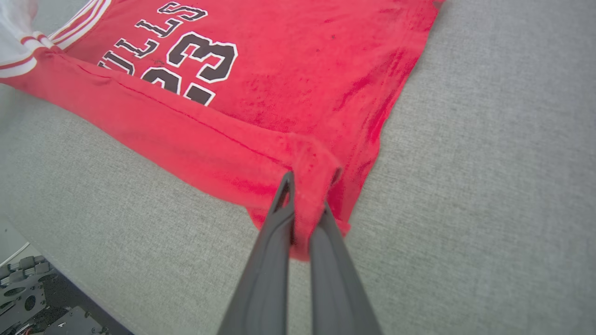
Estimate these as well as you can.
> which one is more distant pixel column 398, row 269 or pixel column 131, row 305
It would be pixel column 131, row 305.
> Who's closer to the camera, pixel column 484, row 284 or pixel column 77, row 172?
Pixel column 484, row 284 is the nearer one.
> Which one is less deep in the scene, pixel column 89, row 197 or pixel column 193, row 45?
Pretty sure it's pixel column 89, row 197.
> What is the distance between the camera and pixel column 400, row 215?
I'd estimate 0.144 meters.
> Measure pixel column 398, row 269 to pixel column 131, row 305, straight line.
0.190 meters or so.
